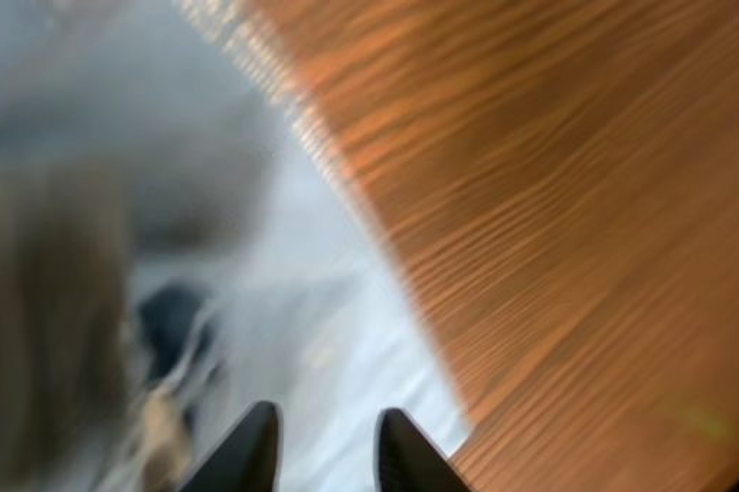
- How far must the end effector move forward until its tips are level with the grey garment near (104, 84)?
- 75 millimetres from the fingertips.
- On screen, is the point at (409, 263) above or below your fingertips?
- The point at (409, 263) appears above the fingertips in the picture.
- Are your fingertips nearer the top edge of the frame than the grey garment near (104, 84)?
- No.
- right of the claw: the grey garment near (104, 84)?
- no
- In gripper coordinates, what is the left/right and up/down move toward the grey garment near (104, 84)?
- Shift 66 millimetres to the left and 59 millimetres up.
